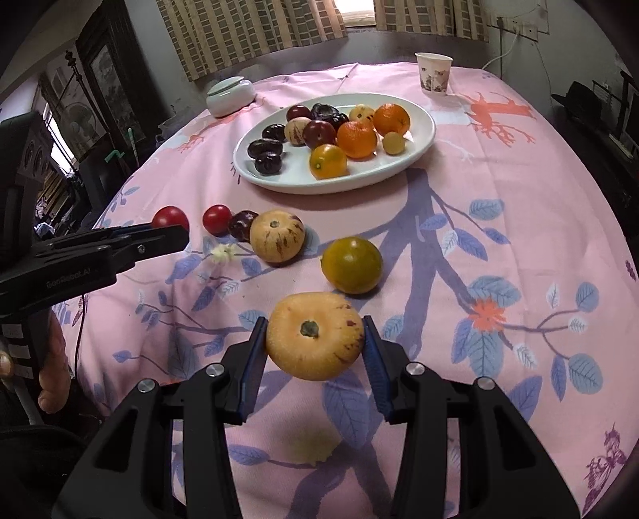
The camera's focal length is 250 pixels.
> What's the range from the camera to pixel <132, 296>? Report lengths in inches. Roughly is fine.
I'd say 9 inches.
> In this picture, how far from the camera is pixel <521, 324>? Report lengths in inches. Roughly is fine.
Somewhere near 5 inches.
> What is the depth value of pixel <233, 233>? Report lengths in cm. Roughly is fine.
I'd estimate 22 centimetres.
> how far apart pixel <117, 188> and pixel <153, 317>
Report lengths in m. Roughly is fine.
It comes to 1.99 metres.
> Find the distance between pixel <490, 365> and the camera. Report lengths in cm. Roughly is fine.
Maybe 11 centimetres.
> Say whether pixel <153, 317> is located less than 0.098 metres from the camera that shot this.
No
